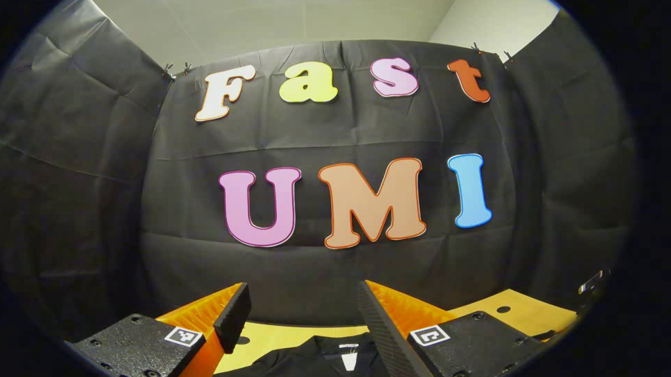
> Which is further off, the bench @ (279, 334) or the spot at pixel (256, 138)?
The spot at pixel (256, 138).
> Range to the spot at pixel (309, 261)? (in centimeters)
64.7 centimeters.
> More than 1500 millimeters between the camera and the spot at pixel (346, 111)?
No.
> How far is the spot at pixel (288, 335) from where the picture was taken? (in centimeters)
53.5 centimeters.
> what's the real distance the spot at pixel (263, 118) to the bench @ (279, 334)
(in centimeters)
85.5 centimeters.
